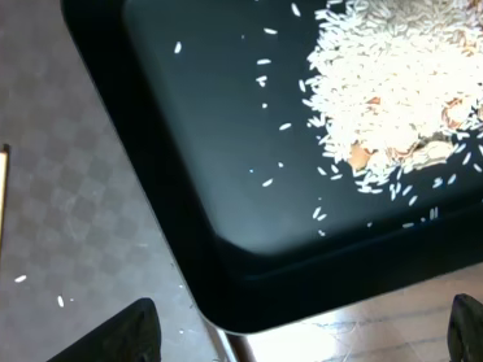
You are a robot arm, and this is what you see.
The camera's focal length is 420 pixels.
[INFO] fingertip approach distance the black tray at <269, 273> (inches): 5.0
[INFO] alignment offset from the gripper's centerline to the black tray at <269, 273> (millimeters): left by 16, then down by 79
